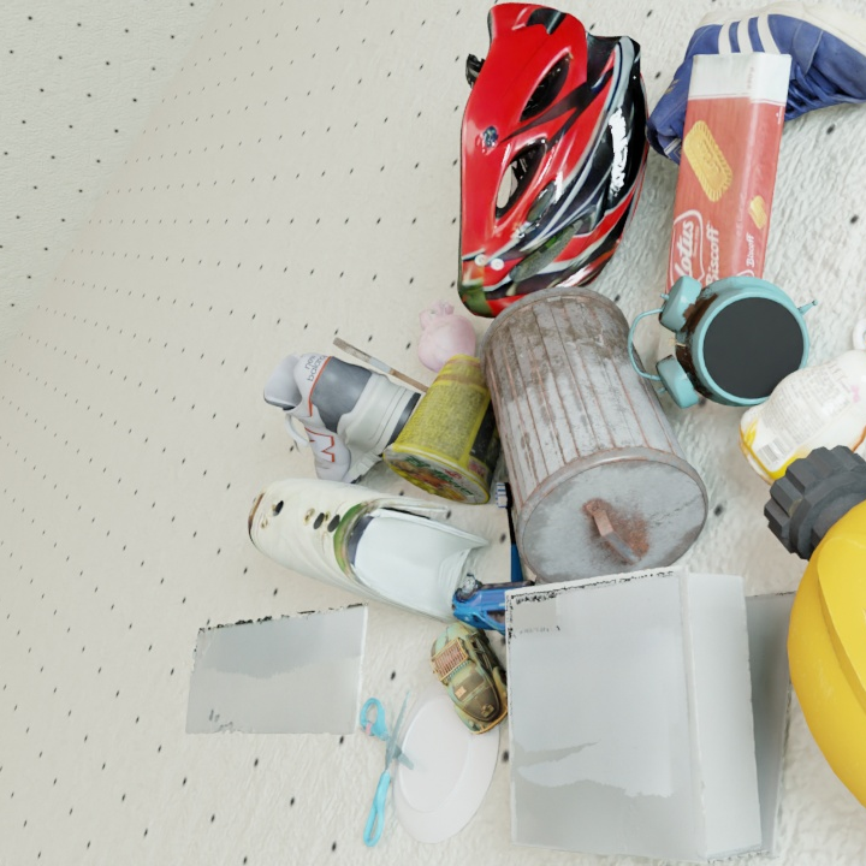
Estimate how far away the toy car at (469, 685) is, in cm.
86.1
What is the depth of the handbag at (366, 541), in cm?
96.1
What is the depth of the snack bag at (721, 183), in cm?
78.1
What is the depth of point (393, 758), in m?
0.913
